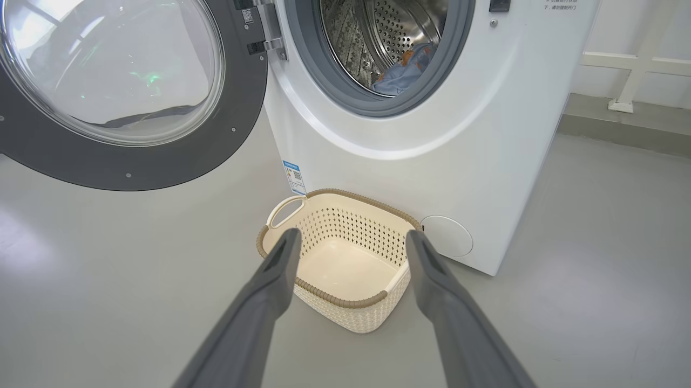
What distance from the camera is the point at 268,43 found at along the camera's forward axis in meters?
0.470

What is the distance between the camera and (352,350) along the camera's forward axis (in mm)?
424

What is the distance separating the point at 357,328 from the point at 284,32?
0.517 metres

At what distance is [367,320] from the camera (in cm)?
38.7

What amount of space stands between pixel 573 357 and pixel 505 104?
1.260ft

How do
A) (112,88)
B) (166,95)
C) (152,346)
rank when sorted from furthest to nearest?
(152,346)
(166,95)
(112,88)

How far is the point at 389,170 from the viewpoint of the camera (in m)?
0.484

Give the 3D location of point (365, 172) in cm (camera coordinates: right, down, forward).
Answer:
(4.3, -3.9, 52.5)

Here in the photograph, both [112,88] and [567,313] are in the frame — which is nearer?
[112,88]

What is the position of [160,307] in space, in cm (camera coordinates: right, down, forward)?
(-37.0, 23.6, 52.9)

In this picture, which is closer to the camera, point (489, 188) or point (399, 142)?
point (489, 188)

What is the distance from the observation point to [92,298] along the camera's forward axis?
0.563 metres

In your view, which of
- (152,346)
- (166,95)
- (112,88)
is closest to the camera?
(112,88)

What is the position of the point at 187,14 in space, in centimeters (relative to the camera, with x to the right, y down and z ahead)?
(-22.0, -25.0, 36.6)

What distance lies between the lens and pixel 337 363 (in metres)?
0.411

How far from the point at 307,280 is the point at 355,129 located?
31.4 cm

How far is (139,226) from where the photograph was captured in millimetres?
757

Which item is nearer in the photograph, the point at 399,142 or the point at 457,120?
the point at 457,120

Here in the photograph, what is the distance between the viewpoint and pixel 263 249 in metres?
0.463

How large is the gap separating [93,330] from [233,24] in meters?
0.633

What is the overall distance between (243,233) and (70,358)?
0.387 meters

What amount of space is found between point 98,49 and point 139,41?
1.87 inches

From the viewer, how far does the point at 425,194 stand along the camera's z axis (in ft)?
1.514
